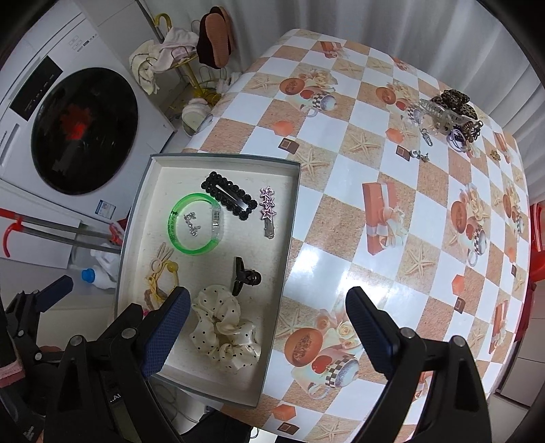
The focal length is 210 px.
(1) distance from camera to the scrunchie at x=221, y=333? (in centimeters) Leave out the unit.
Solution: 20.4
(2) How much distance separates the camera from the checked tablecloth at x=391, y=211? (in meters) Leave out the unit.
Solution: 0.236
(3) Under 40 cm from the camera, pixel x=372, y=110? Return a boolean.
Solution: True
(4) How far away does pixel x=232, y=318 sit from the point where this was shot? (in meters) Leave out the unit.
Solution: 0.204
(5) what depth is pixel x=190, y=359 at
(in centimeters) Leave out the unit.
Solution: 22.3
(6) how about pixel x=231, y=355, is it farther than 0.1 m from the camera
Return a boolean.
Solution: True
